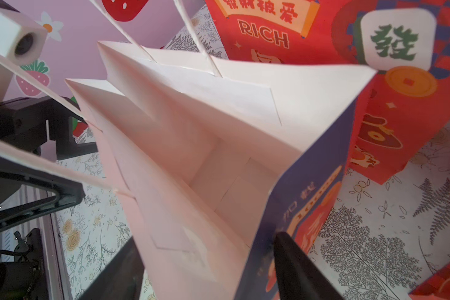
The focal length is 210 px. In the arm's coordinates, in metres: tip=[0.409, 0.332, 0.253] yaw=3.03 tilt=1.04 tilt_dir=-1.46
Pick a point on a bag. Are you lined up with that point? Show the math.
Bag: pixel (412, 16)
Going straight down, the gripper lands at: (272, 257)
Gap right in the picture ≈ 0.114 m
Gap up in the picture ≈ 0.096 m
Picture right, in the arm's axes = (cos(yaw), sin(yaw)) = (cos(3.03), sin(3.03)) = (-0.994, 0.111)
Picture up, in the arm's axes = (-sin(yaw), cos(yaw)) = (-0.111, -0.994)
Move = gap right · picture right + gap up · picture up = 0.114 · (-0.994, 0.111) + 0.096 · (-0.111, -0.994) = (-0.124, -0.083) m
Target = tip + move = (0.409, 0.332) + (-0.124, -0.083) = (0.285, 0.249) m
Length of the move = √((-0.124)² + (-0.083)²) = 0.149 m
Lined up (within 0.02 m)? 0.149 ≥ 0.02, so no
